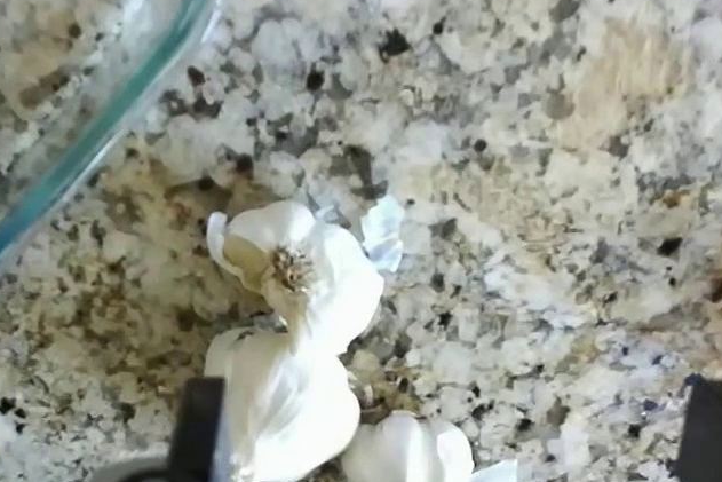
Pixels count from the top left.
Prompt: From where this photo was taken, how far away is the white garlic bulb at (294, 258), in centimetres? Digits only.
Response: 27.2

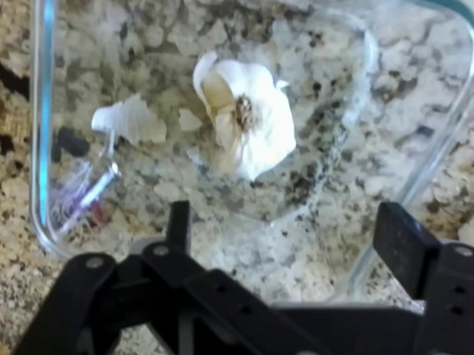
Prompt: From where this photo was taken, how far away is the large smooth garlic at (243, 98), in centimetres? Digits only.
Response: 17.6

